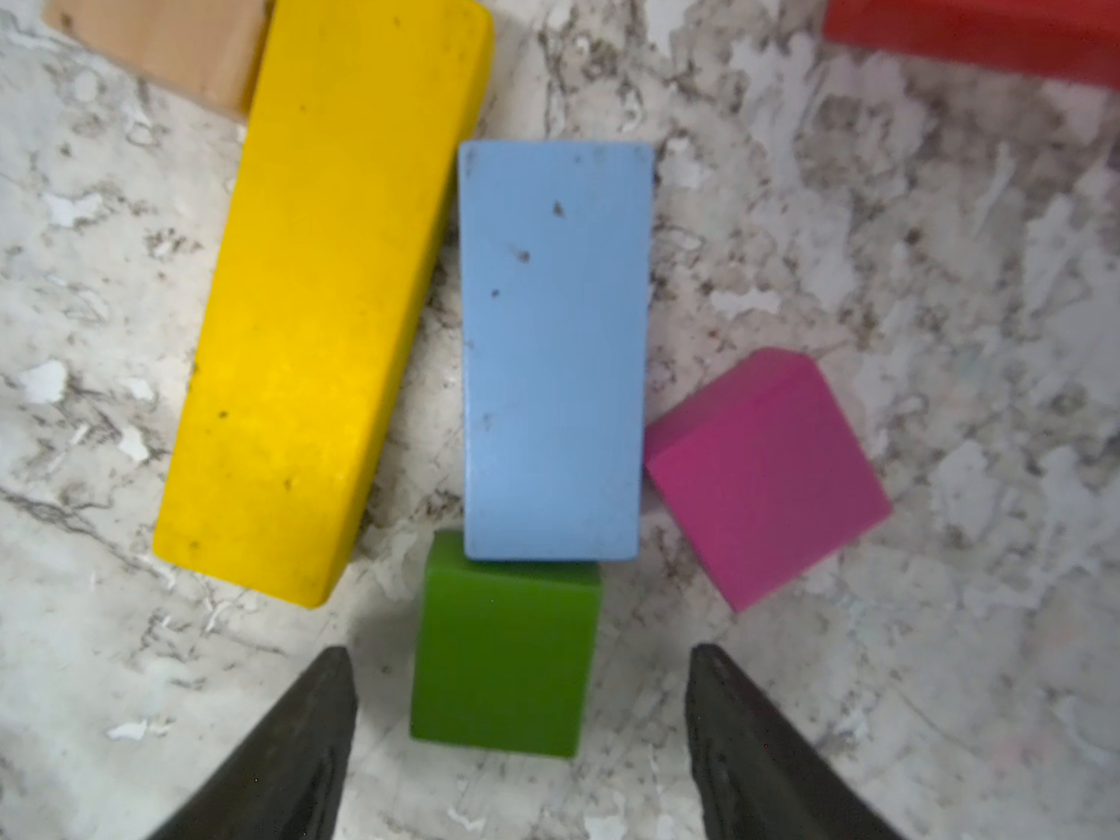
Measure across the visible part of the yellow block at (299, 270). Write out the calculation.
Actual span ≈ 3.1 cm
Endpoints: (220, 252), (423, 298)
Span in pixels = √((423 − 220)² + (298 − 252)²) = 208 px
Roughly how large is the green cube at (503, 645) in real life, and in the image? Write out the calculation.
Actual span ≈ 3.2 cm
Endpoints: (488, 747), (516, 563)
Span in pixels = √((516 − 488)² + (747 − 563)²) = 186 px
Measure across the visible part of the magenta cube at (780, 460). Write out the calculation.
Actual span ≈ 3.0 cm
Endpoints: (680, 525), (845, 419)
Span in pixels = √((845 − 680)² + (525 − 419)²) = 196 px
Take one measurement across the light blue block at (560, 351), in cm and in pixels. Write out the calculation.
Actual span ≈ 2.8 cm
Endpoints: (464, 351), (645, 351)
Span in pixels = 645 − 464 = 181 px
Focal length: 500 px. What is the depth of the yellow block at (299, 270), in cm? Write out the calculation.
Distance from the camera = focal length × actual span ÷ span in pixels = 500 × 3.1 ÷ 208 = 7.5 cm
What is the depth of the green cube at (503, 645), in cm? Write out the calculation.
Distance from the camera = focal length × actual span ÷ span in pixels = 500 × 3.2 ÷ 186 = 8.6 cm
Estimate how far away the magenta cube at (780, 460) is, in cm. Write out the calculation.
Distance from the camera = focal length × actual span ÷ span in pixels = 500 × 3.0 ÷ 196 = 7.7 cm
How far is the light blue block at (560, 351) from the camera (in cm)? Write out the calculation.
Distance from the camera = focal length × actual span ÷ span in pixels = 500 × 2.8 ÷ 181 = 7.7 cm
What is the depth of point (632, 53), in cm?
8.5
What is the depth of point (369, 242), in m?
0.07
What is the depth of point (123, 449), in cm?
9.5
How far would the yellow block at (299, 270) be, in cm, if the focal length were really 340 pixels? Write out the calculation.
Distance from the camera = focal length × actual span ÷ span in pixels = 340 × 3.1 ÷ 208 = 5.1 cm
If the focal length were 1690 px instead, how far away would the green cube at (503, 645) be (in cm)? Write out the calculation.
Distance from the camera = focal length × actual span ÷ span in pixels = 1690 × 3.2 ÷ 186 = 29.1 cm
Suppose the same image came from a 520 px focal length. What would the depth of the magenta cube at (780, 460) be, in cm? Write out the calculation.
Distance from the camera = focal length × actual span ÷ span in pixels = 520 × 3.0 ÷ 196 = 8.0 cm
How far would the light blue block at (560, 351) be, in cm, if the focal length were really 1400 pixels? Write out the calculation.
Distance from the camera = focal length × actual span ÷ span in pixels = 1400 × 2.8 ÷ 181 = 21.7 cm
